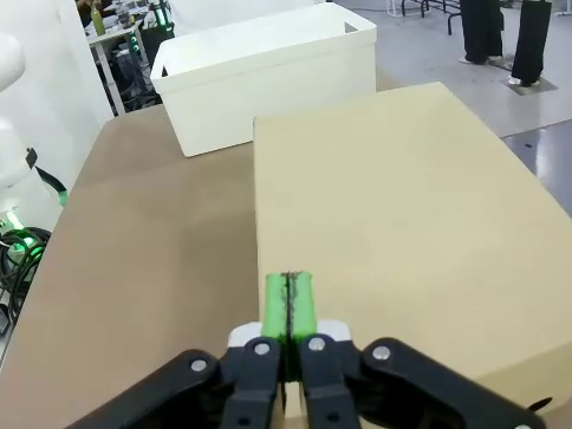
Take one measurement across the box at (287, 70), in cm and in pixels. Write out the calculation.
Real size ≈ 32.9 cm
Endpoints: (163, 102), (375, 49)
Size in the image = √((375 − 163)² + (102 − 49)²) = 219 px
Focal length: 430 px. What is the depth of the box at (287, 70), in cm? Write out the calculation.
Depth = focal length × real size / size in the image = 430 × 32.9 / 219 = 64.6 cm
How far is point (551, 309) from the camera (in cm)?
18.5
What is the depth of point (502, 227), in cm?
24.7
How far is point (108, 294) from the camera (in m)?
0.451
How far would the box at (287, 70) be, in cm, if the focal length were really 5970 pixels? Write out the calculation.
Depth = focal length × real size / size in the image = 5970 × 32.9 / 219 = 896.9 cm
